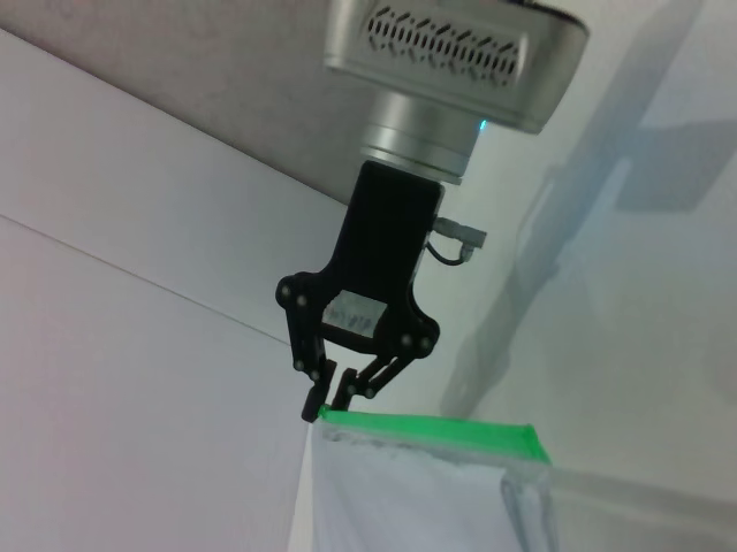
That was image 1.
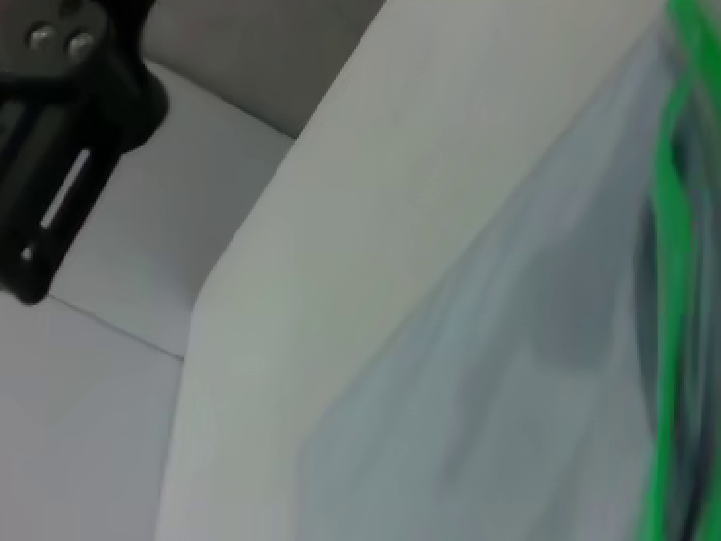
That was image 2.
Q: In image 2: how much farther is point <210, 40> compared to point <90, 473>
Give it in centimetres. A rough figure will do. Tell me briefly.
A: Depth difference is 34 centimetres.
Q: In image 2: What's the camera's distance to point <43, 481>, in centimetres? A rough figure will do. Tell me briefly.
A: About 73 centimetres from the camera.
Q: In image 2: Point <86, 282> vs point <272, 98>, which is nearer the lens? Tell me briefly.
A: Point <86, 282> is closer.
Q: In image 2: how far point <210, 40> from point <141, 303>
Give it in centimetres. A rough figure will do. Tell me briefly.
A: They're about 32 centimetres apart.
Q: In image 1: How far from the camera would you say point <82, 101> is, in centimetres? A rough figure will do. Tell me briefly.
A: Point <82, 101> sits about 99 centimetres away.
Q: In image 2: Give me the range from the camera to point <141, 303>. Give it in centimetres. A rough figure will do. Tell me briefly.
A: Around 88 centimetres.
